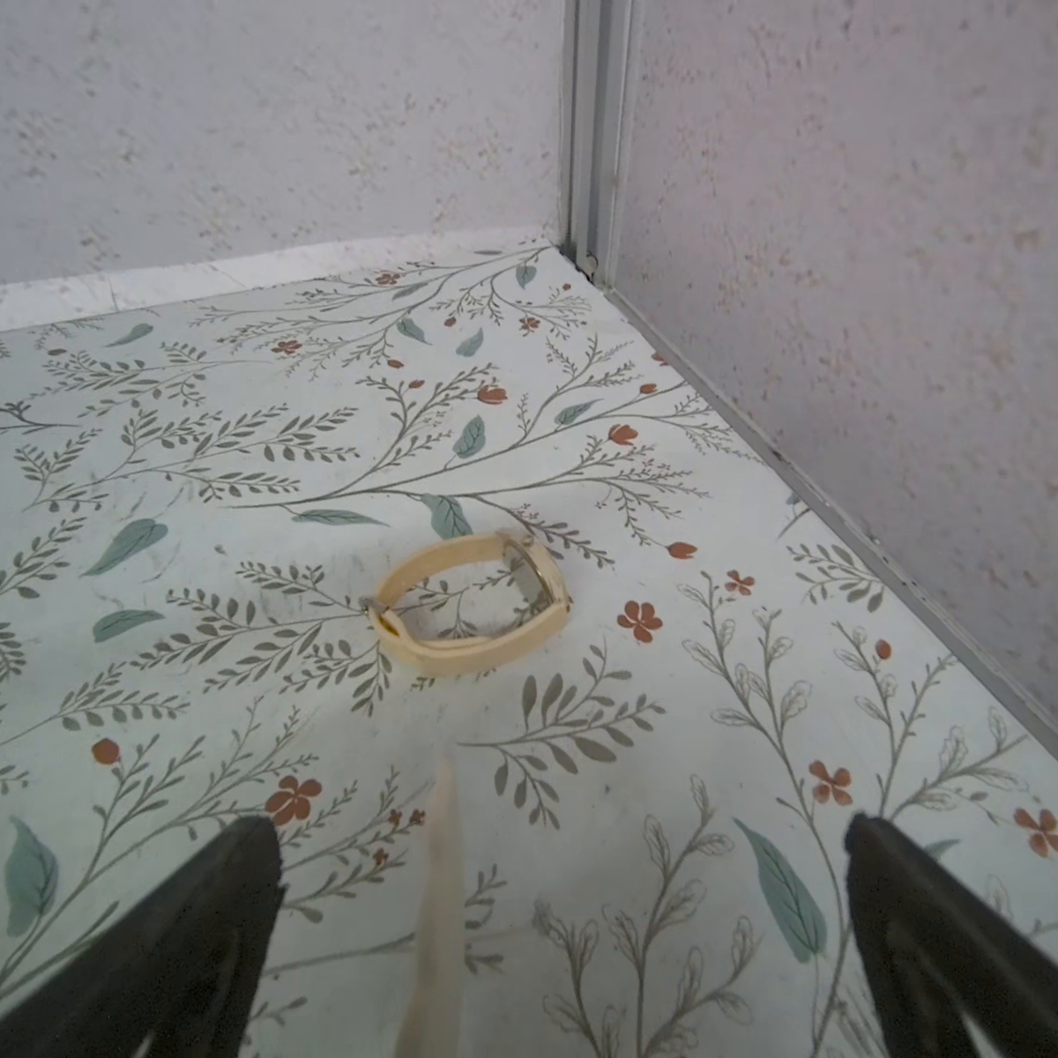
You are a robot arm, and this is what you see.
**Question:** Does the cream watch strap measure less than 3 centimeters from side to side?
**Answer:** no

